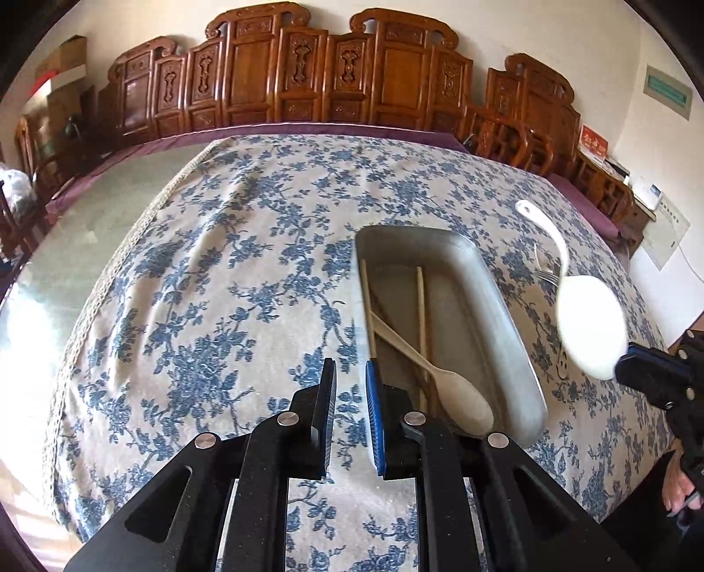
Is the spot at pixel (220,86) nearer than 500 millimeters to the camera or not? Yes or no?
No.
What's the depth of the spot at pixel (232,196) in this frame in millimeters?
347 millimeters.
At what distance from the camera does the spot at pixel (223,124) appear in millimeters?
1007 millimeters.
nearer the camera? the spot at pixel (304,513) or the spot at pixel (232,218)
The spot at pixel (304,513).
